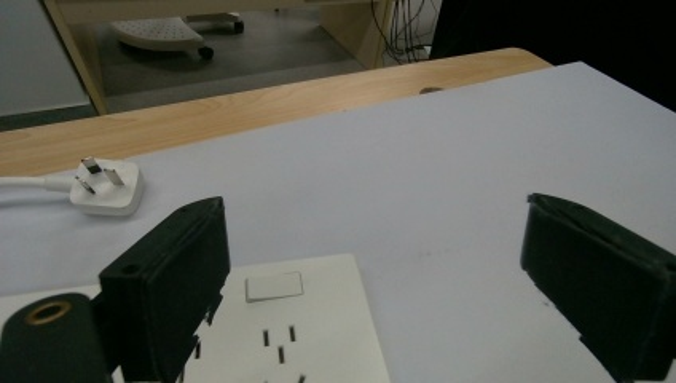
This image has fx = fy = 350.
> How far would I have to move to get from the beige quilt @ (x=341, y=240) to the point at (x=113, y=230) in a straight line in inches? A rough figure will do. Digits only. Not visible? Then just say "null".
null
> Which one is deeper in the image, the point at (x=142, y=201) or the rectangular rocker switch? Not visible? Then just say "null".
point at (x=142, y=201)
